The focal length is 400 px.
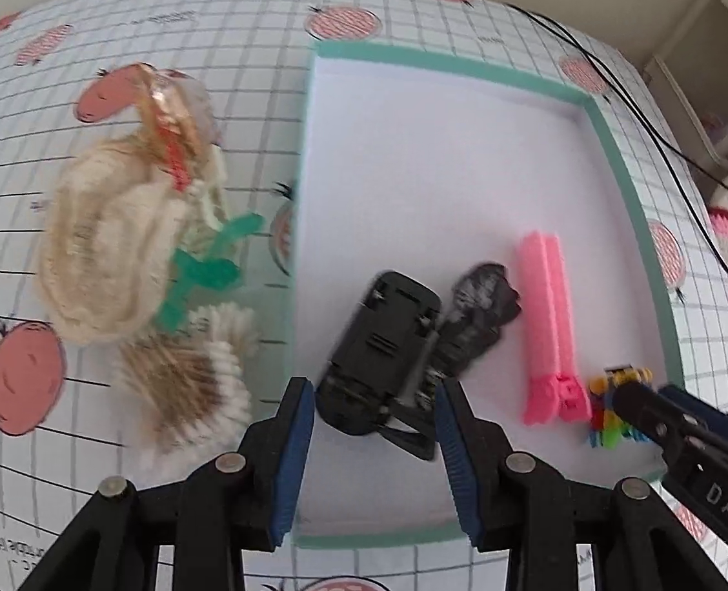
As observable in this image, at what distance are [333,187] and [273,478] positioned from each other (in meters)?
0.184

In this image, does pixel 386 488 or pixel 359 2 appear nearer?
pixel 386 488

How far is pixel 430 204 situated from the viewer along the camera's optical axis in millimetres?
234

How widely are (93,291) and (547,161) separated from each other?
302mm

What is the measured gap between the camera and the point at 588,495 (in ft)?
0.220

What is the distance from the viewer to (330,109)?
0.815ft

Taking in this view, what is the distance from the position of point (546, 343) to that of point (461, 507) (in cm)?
13.9

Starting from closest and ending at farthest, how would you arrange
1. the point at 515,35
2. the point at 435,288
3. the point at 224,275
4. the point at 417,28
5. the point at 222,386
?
the point at 222,386
the point at 224,275
the point at 435,288
the point at 417,28
the point at 515,35

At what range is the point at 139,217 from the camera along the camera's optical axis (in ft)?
0.431

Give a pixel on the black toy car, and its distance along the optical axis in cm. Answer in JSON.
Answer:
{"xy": [380, 348], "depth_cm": 17.1}

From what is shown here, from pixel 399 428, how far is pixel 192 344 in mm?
96

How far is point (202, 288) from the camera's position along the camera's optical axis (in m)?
0.184

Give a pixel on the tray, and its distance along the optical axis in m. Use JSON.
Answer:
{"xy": [632, 206], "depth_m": 0.233}

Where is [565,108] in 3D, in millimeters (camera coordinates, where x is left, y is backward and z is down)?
(-182, -298, -169)

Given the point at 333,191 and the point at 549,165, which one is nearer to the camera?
the point at 333,191

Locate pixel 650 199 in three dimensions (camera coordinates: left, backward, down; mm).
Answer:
(-261, -286, -87)

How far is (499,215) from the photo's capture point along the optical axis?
0.240 meters

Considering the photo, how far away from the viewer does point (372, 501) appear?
17.2cm

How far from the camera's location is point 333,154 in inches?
9.29
